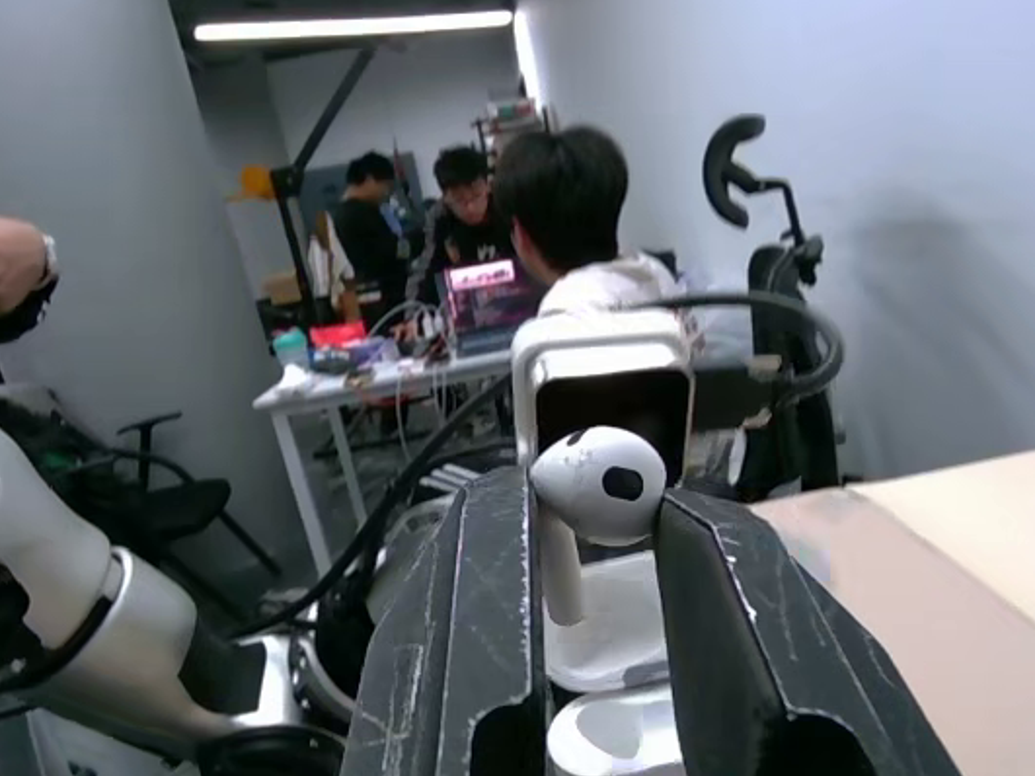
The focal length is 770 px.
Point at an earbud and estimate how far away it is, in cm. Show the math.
Position in the image: (599, 476)
Endpoints: (564, 441), (652, 530)
Span in pixels = √((652 − 564)² + (530 − 441)²) = 125 px
Physical span ≈ 1.6 cm
Depth = focal length × physical span / span in pixels = 770 × 1.6 / 125 = 9.9 cm
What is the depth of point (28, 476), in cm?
28.1
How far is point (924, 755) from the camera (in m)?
0.06
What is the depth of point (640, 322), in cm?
18.3
